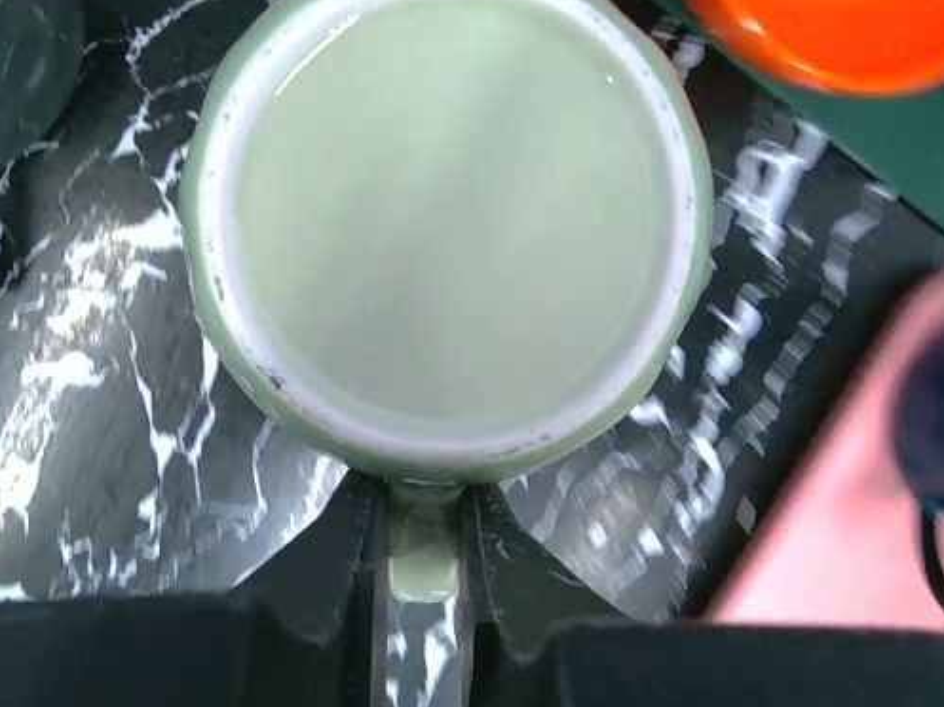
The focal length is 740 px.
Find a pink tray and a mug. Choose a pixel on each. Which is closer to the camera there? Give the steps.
Pink tray: at (832, 557), depth ≈ 28.3 cm
Mug: at (445, 204), depth ≈ 10.5 cm
Comparison: 10.5 < 28.3
Closer to the camera: mug
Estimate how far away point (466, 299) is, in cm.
10.7
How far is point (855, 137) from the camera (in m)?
0.254
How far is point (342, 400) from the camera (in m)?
0.108
